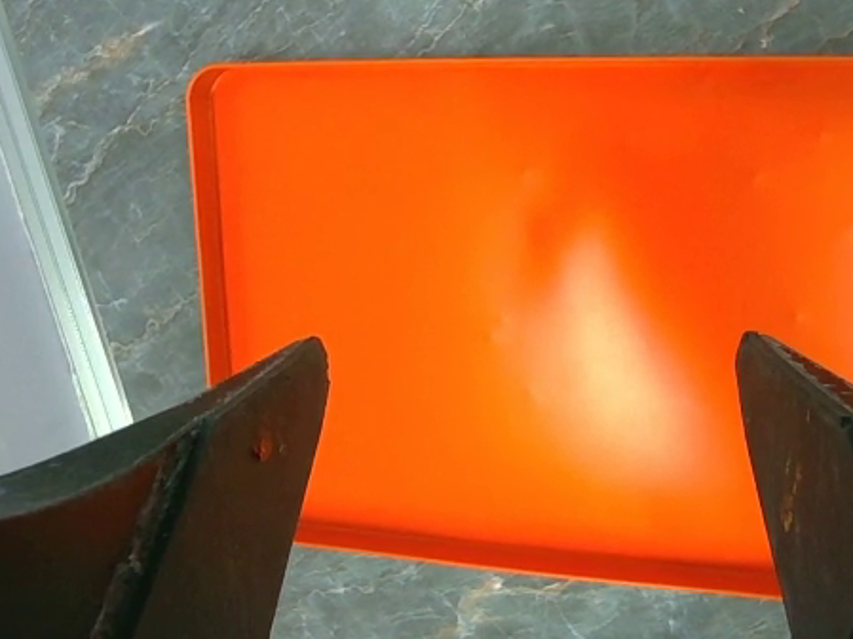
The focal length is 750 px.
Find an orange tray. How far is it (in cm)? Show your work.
Position in the image: (530, 253)
Opposite edges: (636, 59), (636, 582)
Span in the image = 582 - 59 = 523 px
Actual span ≈ 20.8 cm
Distance from the camera = focal length · actual span / span in the image = 750 · 20.8 / 523 = 29.8 cm
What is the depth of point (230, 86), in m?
0.30
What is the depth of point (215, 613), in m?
0.10
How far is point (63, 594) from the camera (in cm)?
6.6
